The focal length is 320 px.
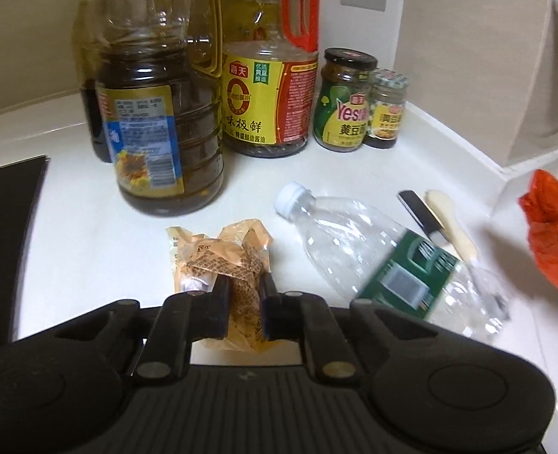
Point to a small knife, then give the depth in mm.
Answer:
(423, 215), 309 mm

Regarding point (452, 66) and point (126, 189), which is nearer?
point (126, 189)

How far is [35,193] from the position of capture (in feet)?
0.914

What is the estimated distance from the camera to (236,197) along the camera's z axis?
31.1cm

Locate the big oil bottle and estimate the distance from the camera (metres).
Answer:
[159, 102], 0.203 metres

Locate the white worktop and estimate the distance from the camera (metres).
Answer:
(93,230), 0.258 metres

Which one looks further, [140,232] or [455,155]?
[455,155]

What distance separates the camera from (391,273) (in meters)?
0.225

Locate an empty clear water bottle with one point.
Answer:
(366, 256)

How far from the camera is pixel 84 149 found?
0.353 meters

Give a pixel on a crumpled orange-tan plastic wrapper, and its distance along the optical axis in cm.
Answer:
(227, 259), 14.7 cm

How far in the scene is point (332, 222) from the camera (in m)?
0.273

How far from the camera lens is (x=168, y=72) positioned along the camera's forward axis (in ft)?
0.649

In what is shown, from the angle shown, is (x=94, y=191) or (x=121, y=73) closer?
(x=121, y=73)

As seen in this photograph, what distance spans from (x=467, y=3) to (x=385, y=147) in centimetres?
23.4

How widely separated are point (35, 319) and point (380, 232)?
286 millimetres

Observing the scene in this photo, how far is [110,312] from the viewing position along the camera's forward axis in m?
0.082

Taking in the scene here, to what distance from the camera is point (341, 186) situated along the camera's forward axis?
34.3 centimetres

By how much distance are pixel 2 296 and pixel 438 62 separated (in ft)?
1.782

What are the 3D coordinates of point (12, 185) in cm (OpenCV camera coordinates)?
(-31.9, -4.3, 28.0)

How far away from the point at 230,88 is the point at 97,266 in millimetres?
225

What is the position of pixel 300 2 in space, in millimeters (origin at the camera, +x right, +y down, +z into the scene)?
(28, -223, 260)
